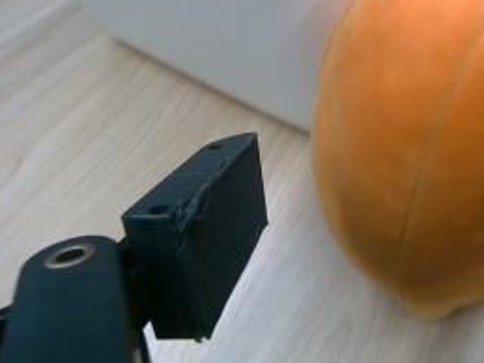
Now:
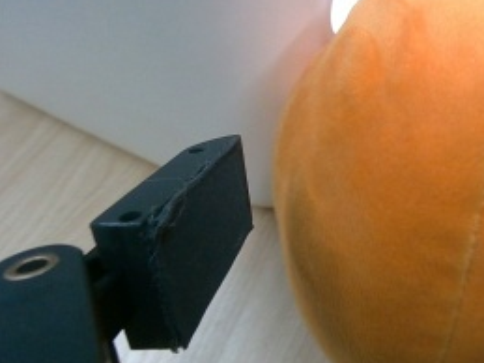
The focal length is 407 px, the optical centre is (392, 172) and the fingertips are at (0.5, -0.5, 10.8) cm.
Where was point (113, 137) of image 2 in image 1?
[200, 74]
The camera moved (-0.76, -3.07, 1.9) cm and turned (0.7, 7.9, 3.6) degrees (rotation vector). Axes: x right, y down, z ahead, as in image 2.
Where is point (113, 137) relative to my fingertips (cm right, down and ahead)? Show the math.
In image 1: (200, 74)
Lens distortion: small
With the camera's turn undone = (200, 74) rotated by (-0.7, -7.9, -3.6) degrees = (121, 87)
Disparity in y = 87 - 137 = -50 px
Pixels from centre = 87 - 172 = -85 px
Depth = (focal length · move down - pixels from centre · move ahead) / disparity = (407 · (-3.07) - (-85) · 1.9) / (-50) = (-1249.49 - (-161.5)) / (-50) = -1087.99 / (-50) = 21.8 cm
Right of the camera ≈ -15.1 cm
Down from the camera ≈ -1.9 cm
Offset = (right, down, depth) - fingertips = (-15.1, -1.9, 21.8) - (0.5, -0.5, 10.8) = (-15.6, -1.4, 11.0) cm
Between the fingers? no
